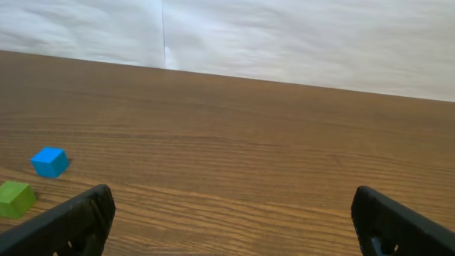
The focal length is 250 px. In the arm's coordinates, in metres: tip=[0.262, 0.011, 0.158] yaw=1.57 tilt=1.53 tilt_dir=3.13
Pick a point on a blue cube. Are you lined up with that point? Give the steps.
Blue cube: at (50, 162)
Where the gripper would land if lowered straight down: below the image
Error right in the image ≈ -0.218 m
Error up in the image ≈ 0.163 m
Image right, in the arm's axes = (cos(yaw), sin(yaw)) = (cos(1.57), sin(1.57)) = (0.001, 1.000)
Image up, in the arm's axes = (-sin(yaw), cos(yaw)) = (-1.000, 0.001)
Move = error right × image right + error up × image up = -0.218 × (0.001, 1.000) + 0.163 × (-1.000, 0.001) = (-0.163, -0.218) m
Goal = tip + move = (0.262, 0.011) + (-0.163, -0.218) = (0.099, -0.207) m
Distance to move = √((-0.163)² + (-0.218)²) = 0.272 m
Lined up (within 0.02 m)? 0.272 ≥ 0.02, so no
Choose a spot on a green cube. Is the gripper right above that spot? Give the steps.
Green cube: at (14, 198)
Where the gripper would land if lowered straight down: below the image
Error right in the image ≈ -0.218 m
Error up in the image ≈ 0.105 m
Image right, in the arm's axes = (cos(yaw), sin(yaw)) = (cos(1.57), sin(1.57)) = (0.001, 1.000)
Image up, in the arm's axes = (-sin(yaw), cos(yaw)) = (-1.000, 0.001)
Move = error right × image right + error up × image up = -0.218 × (0.001, 1.000) + 0.105 × (-1.000, 0.001) = (-0.105, -0.218) m
Goal = tip + move = (0.262, 0.011) + (-0.105, -0.218) = (0.157, -0.207) m
Distance to move = √((-0.105)² + (-0.218)²) = 0.242 m
Lined up (within 0.02 m)? 0.242 ≥ 0.02, so no
